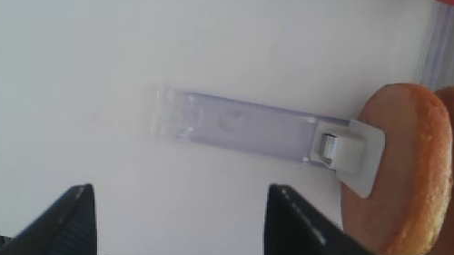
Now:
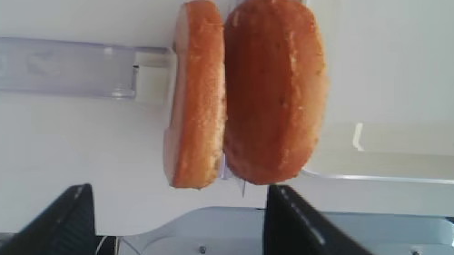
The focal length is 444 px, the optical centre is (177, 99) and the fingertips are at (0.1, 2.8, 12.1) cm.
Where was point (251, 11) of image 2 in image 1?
out of view
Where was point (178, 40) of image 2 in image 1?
[381, 117]
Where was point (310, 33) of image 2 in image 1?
out of view
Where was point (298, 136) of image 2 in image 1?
out of view
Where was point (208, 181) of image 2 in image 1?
[419, 254]
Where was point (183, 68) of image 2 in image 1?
[398, 144]
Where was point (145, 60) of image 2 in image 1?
[332, 130]
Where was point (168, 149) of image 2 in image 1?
[360, 215]
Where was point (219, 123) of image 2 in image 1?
[444, 201]
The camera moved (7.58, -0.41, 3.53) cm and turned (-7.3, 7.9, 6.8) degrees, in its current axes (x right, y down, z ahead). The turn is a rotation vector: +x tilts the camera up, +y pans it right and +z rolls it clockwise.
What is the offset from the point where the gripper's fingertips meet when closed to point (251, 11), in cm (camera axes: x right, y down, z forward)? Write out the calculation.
In image 1: out of view, so can't triangulate
Depth: about 21.8 cm
Right of the camera = (x - centre x) * depth / focal length = (251 - 177) * 21.8 / 444 = 3.6 cm
Down from the camera = (y - centre y) * depth / focal length = (11 - 99) * 21.8 / 444 = -4.3 cm
Offset = (right, down, depth) - fingertips = (3.6, -4.3, 21.8) - (0.1, 2.8, 12.1) = (3.5, -7.1, 9.7) cm
Would closing now pinch that exact spot? no
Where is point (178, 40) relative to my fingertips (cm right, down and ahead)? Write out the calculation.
In image 1: (381, 117)
Lens distortion: small
Without the rotation = (381, 117) rotated by (7.3, -7.9, -6.8) degrees = (309, 41)
Parallax in x = 309 - 178 = 131 px
Pixels from centre = 309 - 177 = 132 px
Depth = (focal length * move right - pixels from centre * move ahead) / parallax = (444 * 7.58 - 132 * 3.53) / 131 = (3365.52 - 465.96) / 131 = 2899.56 / 131 = 22.1 cm
Right of the camera = (x - centre x) * depth / focal length = (178 - 177) * 22.1 / 444 = 0.0 cm
Down from the camera = (y - centre y) * depth / focal length = (40 - 99) * 22.1 / 444 = -2.9 cm
Offset = (right, down, depth) - fingertips = (0.0, -2.9, 22.1) - (0.1, 2.8, 12.1) = (-0.1, -5.7, 10.0) cm
Would closing now pinch that exact spot? no
